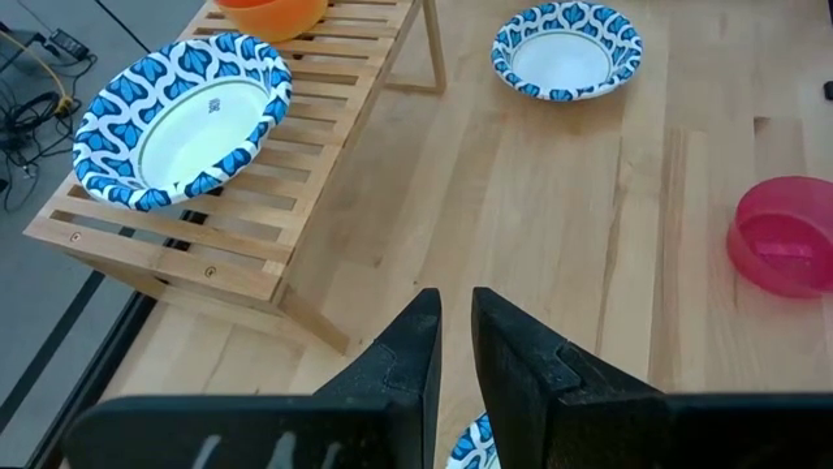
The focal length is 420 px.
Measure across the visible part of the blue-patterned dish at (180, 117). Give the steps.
Physical size ≈ 18.3 cm
Edges: (76, 174), (286, 68)
Size in the image = √((286 - 76)² + (174 - 68)²) = 235 px
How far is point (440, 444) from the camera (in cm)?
38.4
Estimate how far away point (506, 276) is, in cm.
44.7
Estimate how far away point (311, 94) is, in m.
0.382
